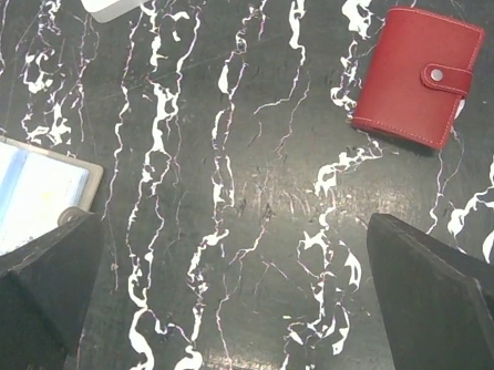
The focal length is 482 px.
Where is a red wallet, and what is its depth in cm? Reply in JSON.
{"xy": [417, 77], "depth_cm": 37.6}
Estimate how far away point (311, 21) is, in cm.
42.6
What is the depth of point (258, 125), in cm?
41.5
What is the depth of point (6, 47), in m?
0.470
